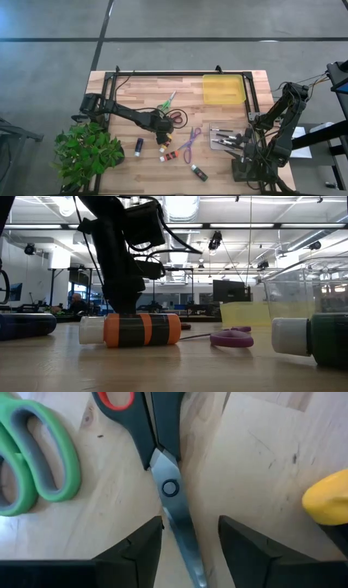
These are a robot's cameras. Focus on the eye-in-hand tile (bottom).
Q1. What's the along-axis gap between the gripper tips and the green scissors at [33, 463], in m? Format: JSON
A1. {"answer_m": 0.016}

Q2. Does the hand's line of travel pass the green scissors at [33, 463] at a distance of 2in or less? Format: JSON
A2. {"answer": false}

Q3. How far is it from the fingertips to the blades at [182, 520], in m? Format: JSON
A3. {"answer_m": 0.009}

